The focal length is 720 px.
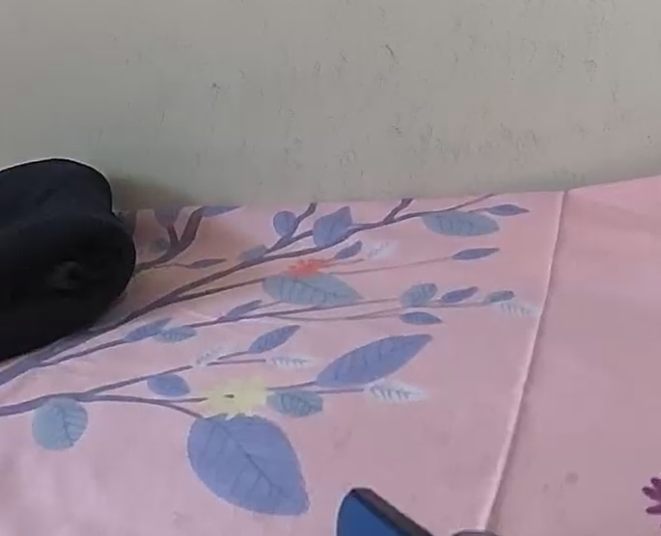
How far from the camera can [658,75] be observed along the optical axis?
36.8cm

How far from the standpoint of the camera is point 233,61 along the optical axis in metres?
0.45

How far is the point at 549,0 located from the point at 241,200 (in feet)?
0.79

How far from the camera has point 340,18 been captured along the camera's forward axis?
1.381ft

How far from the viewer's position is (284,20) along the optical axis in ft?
1.42

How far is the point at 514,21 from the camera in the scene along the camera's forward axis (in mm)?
387

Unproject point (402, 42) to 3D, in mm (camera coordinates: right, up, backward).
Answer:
(46, 131, -413)

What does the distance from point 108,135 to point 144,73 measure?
0.06 m

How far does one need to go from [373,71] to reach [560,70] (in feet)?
0.36

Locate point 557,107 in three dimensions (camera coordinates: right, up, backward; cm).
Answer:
(13.1, 9.2, -39.5)

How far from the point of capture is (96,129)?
508 mm

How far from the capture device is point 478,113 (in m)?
0.41

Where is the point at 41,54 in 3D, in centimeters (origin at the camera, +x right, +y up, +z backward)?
(-20.6, 16.6, -49.9)

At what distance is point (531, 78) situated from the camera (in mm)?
394

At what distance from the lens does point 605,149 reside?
0.39 m
